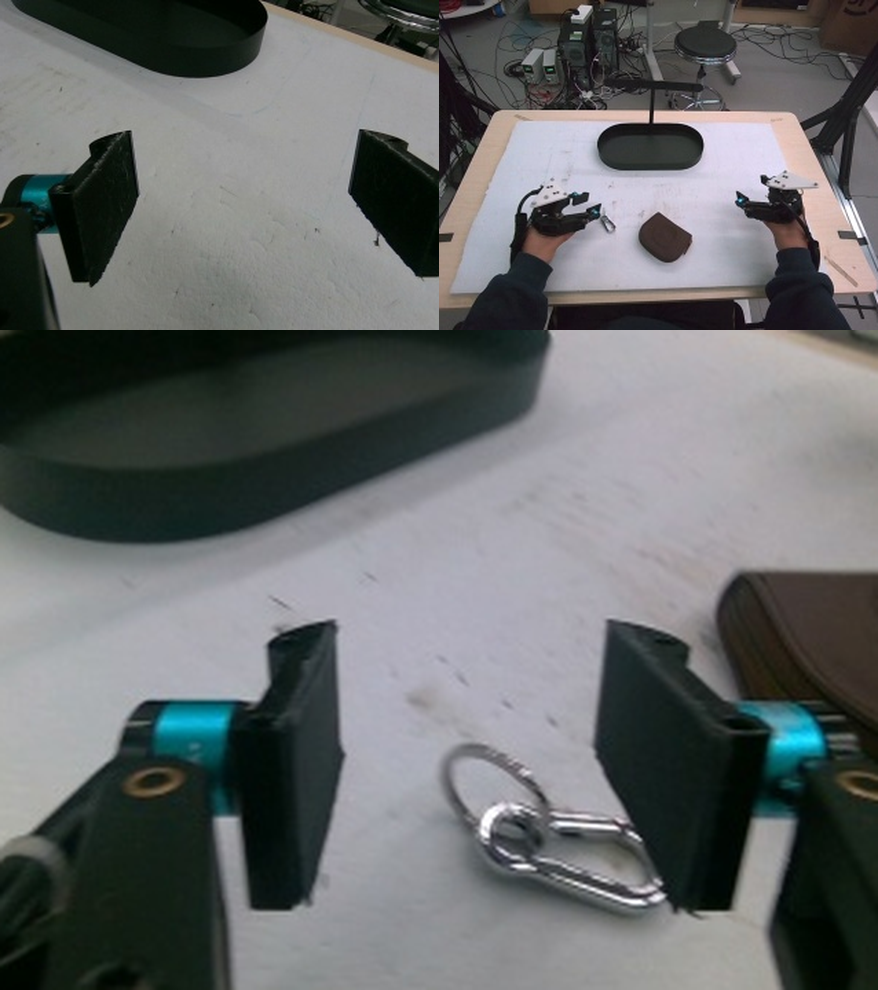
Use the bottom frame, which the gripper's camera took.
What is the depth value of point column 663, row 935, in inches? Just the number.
5.8

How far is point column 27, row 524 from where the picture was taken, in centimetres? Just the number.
22.6

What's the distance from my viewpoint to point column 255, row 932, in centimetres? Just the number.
13.6

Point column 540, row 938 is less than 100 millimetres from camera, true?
no

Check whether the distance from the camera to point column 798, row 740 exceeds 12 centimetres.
no

